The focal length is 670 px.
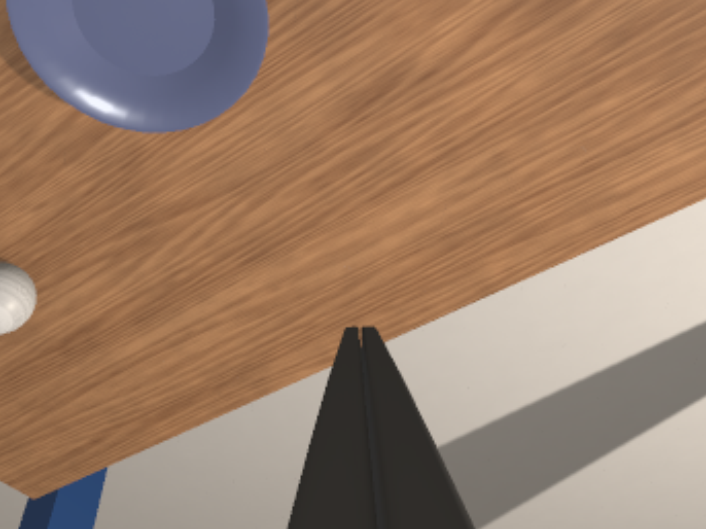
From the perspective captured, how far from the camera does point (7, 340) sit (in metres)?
0.587

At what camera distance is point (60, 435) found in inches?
27.03

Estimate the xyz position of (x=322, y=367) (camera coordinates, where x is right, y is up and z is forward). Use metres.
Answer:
(-0.030, -0.097, 0.642)

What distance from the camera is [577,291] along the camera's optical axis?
1.544 metres

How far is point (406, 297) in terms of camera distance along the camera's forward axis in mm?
587

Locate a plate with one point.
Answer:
(136,7)

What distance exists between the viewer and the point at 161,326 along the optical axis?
589 mm

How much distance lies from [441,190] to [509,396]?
4.518 feet

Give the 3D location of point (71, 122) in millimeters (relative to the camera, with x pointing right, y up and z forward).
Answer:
(-196, 98, 447)

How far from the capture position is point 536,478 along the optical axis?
206.8cm

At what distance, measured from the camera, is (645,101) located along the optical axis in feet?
1.556

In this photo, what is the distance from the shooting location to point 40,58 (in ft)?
1.300
